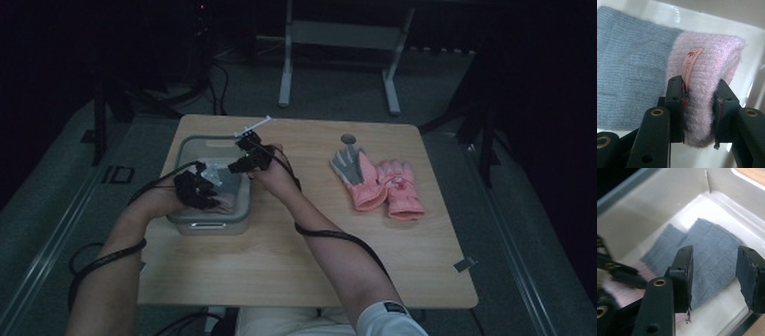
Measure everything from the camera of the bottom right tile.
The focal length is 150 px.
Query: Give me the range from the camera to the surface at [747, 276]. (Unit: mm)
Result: 82 millimeters
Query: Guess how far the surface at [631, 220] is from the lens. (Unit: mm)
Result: 219 millimeters
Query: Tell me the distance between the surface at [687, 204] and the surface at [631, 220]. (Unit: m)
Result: 0.094 meters
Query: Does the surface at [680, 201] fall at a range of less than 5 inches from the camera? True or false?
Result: False
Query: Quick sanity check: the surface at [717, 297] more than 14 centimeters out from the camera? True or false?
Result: True
